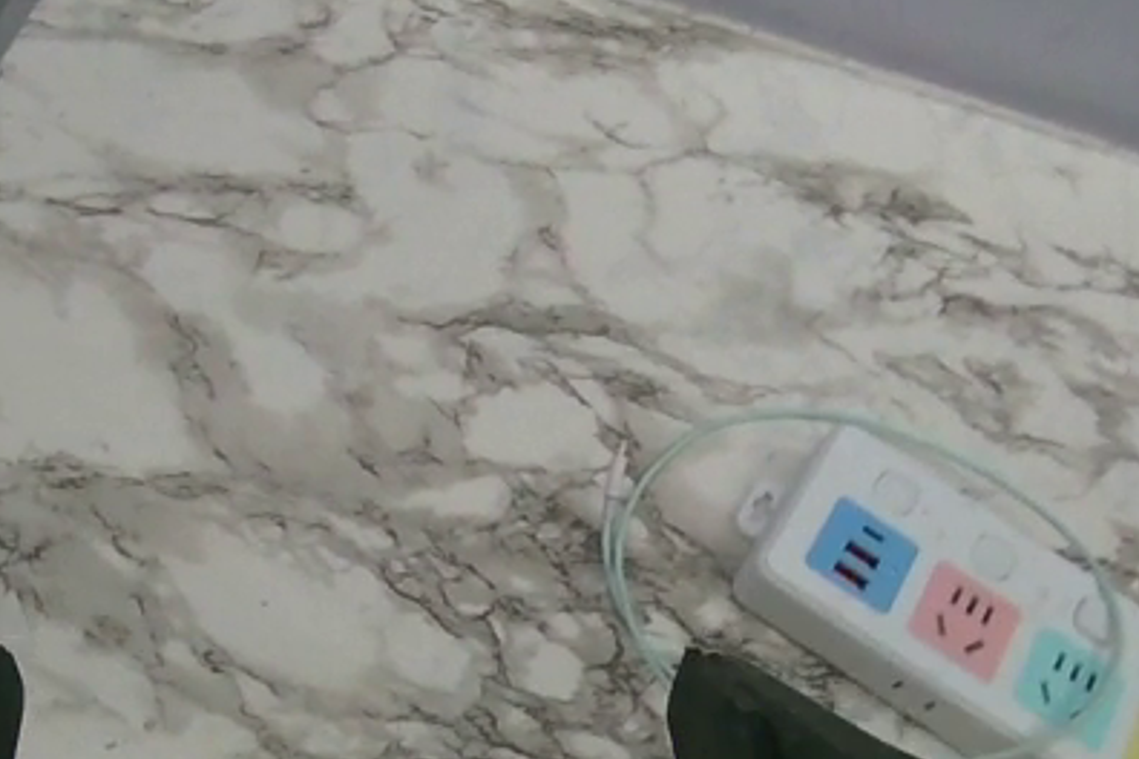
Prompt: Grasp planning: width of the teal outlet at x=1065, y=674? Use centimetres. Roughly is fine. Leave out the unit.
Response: 3

